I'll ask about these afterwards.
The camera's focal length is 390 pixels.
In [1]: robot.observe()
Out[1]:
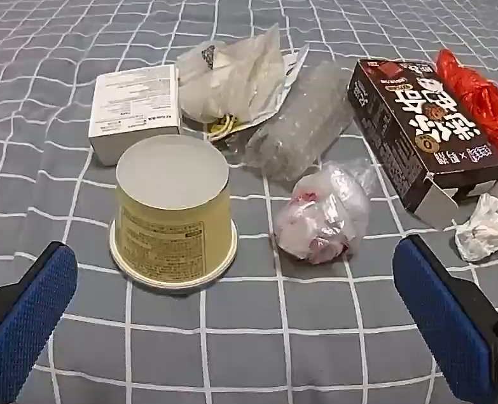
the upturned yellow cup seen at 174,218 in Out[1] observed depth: 20.4 cm.
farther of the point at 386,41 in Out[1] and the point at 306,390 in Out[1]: The point at 386,41 in Out[1].
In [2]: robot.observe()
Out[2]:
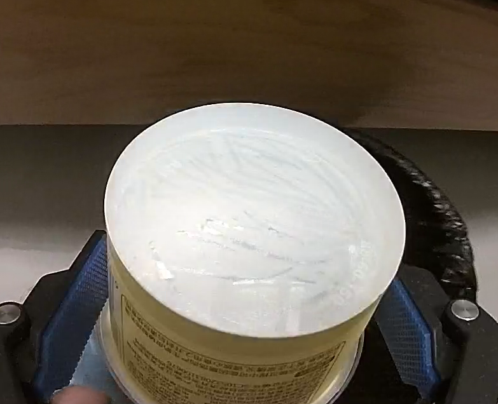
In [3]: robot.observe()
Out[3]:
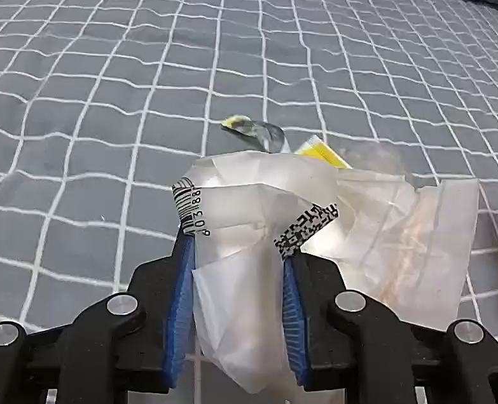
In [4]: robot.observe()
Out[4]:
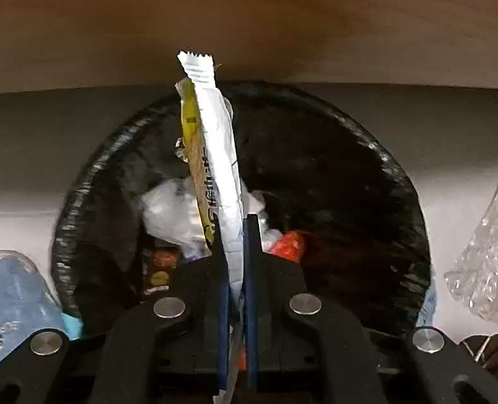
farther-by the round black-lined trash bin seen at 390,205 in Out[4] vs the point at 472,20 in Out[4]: 9.7 cm.
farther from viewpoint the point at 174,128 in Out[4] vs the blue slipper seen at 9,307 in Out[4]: The blue slipper seen at 9,307 in Out[4].
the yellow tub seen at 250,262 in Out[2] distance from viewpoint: 7.3 cm.
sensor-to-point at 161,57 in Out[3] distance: 34.7 cm.
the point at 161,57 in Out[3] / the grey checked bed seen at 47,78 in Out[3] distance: 11.1 cm.
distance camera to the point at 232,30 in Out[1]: 47.3 cm.
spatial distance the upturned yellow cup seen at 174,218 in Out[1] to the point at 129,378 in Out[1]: 10.3 cm.
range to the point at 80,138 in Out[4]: 50.2 cm.
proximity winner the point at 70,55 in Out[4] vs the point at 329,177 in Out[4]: The point at 70,55 in Out[4].
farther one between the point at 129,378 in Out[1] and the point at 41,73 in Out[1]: The point at 41,73 in Out[1].
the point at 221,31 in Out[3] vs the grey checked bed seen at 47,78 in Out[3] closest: The grey checked bed seen at 47,78 in Out[3].
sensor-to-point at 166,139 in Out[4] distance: 30.2 cm.
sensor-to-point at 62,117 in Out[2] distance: 27.8 cm.
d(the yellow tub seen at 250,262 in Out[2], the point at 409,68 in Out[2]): 22.3 cm.
